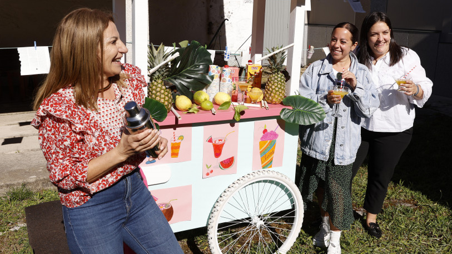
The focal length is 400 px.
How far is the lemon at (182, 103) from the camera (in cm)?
254.7
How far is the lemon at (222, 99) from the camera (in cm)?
277.9
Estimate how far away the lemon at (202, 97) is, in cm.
270.8
